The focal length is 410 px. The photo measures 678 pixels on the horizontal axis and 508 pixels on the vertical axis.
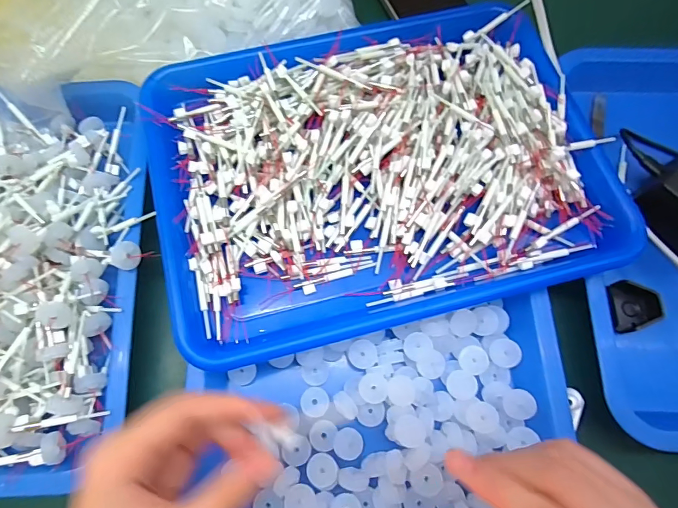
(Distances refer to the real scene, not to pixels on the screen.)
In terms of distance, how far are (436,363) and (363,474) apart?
94 mm

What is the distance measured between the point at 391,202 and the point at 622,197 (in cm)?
16.3

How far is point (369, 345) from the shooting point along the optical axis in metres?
0.302

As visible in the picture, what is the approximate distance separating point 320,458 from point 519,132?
27.7 cm

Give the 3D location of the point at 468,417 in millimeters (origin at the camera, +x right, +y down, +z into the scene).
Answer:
(90, 115, 288)

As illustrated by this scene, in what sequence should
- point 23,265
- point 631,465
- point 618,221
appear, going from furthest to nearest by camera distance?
1. point 631,465
2. point 618,221
3. point 23,265

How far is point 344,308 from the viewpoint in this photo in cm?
29.4

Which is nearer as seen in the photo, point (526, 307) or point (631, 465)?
point (526, 307)

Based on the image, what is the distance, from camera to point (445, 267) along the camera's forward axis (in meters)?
0.304

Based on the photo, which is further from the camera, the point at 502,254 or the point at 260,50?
the point at 260,50

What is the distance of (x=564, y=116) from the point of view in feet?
1.064

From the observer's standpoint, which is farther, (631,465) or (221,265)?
(631,465)

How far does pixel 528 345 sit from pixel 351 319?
131mm

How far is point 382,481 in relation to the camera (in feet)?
0.911

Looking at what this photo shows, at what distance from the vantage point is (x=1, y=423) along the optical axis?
24.3 centimetres

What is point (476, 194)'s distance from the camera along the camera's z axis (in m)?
0.307

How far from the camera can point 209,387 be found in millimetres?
283

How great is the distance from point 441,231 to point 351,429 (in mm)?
159

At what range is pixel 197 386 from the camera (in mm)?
279

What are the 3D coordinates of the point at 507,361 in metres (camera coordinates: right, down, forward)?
(0.123, 0.080, 0.306)

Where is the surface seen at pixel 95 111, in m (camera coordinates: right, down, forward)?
(-0.221, -0.129, 0.357)

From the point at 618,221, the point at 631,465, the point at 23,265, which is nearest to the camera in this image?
the point at 23,265

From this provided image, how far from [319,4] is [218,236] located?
0.214 meters
